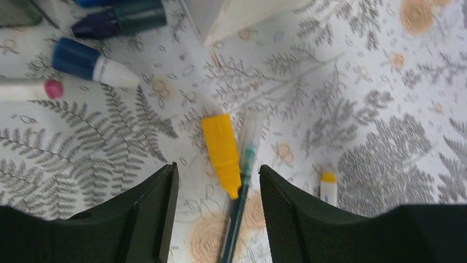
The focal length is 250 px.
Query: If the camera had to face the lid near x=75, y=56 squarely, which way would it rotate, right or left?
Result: left
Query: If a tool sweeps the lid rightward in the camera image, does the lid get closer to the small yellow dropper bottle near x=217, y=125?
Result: yes
